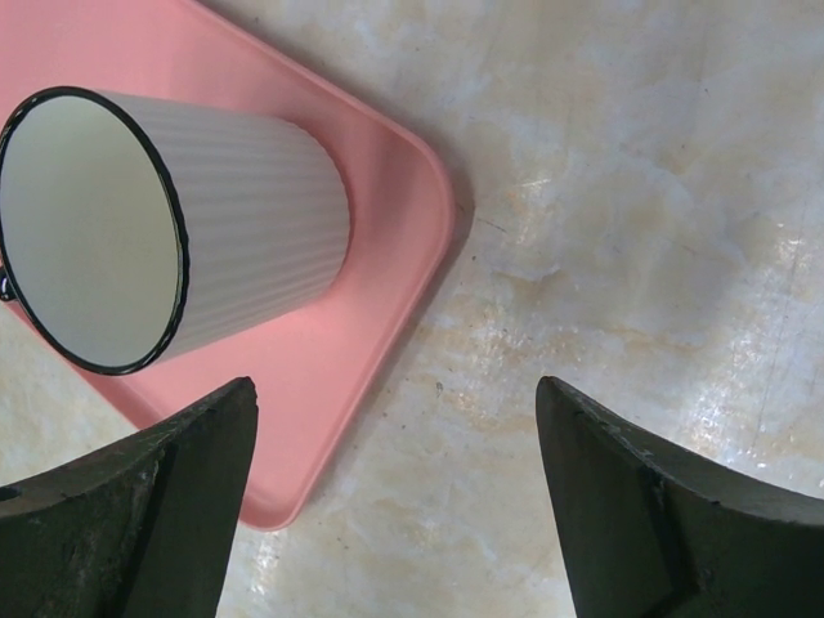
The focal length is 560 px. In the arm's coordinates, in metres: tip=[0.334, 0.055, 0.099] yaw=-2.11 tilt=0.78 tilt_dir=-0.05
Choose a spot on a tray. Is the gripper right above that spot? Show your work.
Tray: pixel (155, 48)
Where the gripper would land: (489, 326)
Gap right in the picture ≈ -0.168 m
Gap up in the picture ≈ 0.122 m
Picture right, in the arm's axes = (cos(yaw), sin(yaw)) = (cos(-2.11), sin(-2.11)) = (-0.513, -0.858)
Picture up, in the arm's axes = (-sin(yaw), cos(yaw)) = (0.858, -0.513)
Move = gap right · picture right + gap up · picture up = -0.168 · (-0.513, -0.858) + 0.122 · (0.858, -0.513) = (0.191, 0.082) m
New position = tip + move = (0.334, 0.055) + (0.191, 0.082) = (0.525, 0.137) m
Length of the move = √(0.191² + 0.082²) = 0.208 m
Lined up (within 0.02 m)? 0.208 ≥ 0.02, so no
